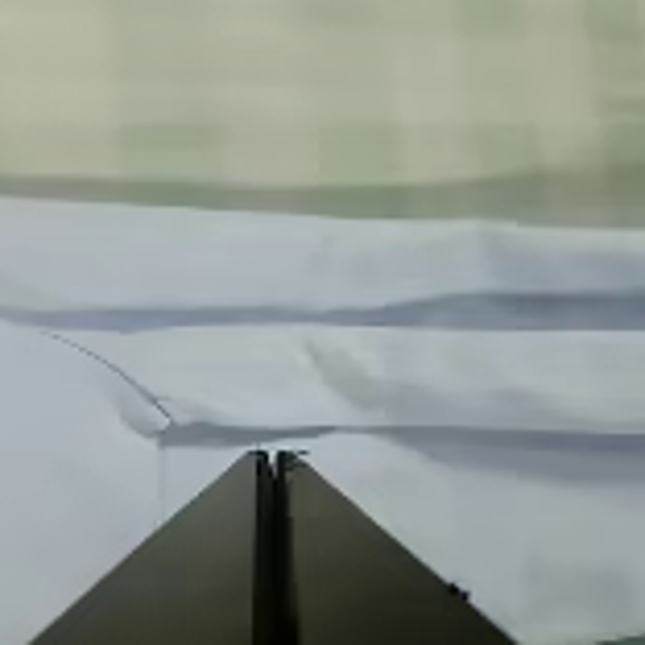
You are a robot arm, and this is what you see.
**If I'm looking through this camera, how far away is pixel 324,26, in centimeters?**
37.4 cm.

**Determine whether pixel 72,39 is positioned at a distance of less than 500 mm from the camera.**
yes

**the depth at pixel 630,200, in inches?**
Around 18.0 in.

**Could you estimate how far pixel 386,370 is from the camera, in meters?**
The camera is 0.366 m from pixel 386,370.

